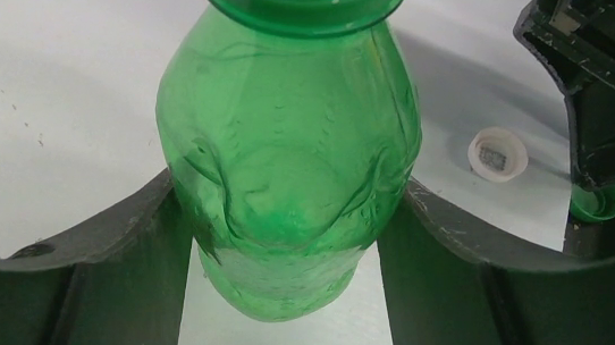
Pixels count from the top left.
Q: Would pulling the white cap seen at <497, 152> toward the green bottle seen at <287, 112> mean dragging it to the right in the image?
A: no
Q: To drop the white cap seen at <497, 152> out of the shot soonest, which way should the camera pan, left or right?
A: left
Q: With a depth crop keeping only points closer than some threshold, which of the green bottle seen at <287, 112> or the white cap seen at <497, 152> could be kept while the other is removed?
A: the green bottle
